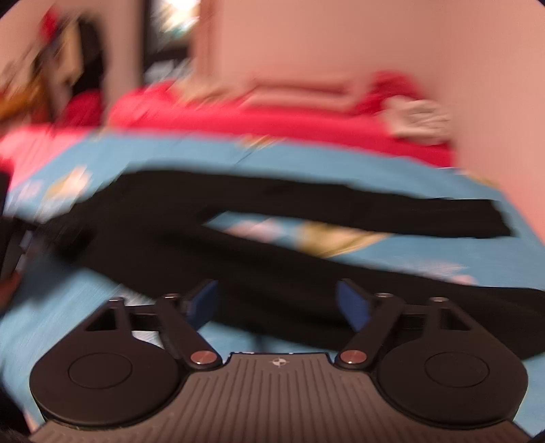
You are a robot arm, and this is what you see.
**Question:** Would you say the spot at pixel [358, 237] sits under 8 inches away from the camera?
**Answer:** No.

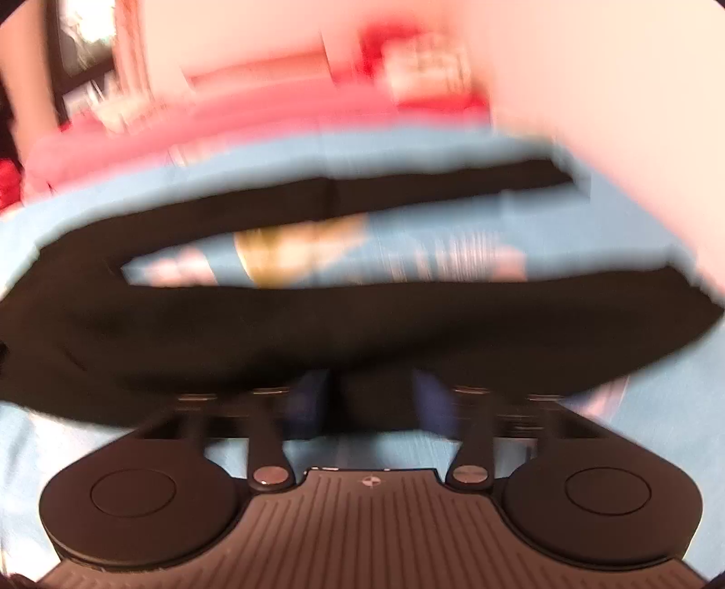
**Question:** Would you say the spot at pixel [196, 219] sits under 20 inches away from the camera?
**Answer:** Yes.

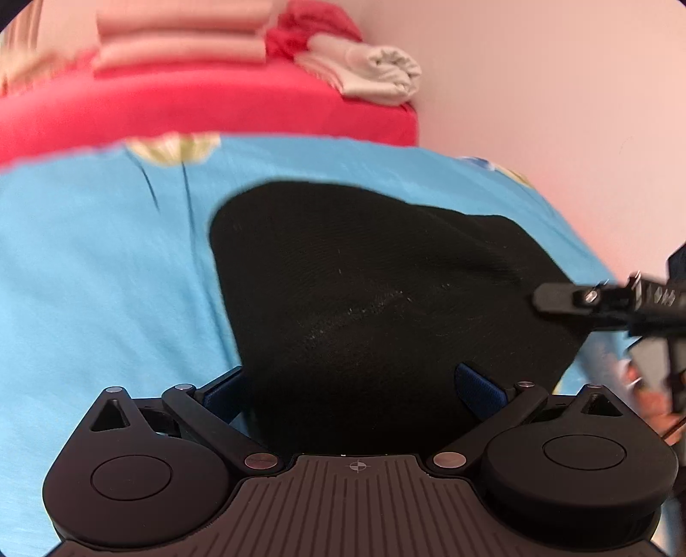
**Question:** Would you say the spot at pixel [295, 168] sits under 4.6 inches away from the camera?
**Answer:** No.

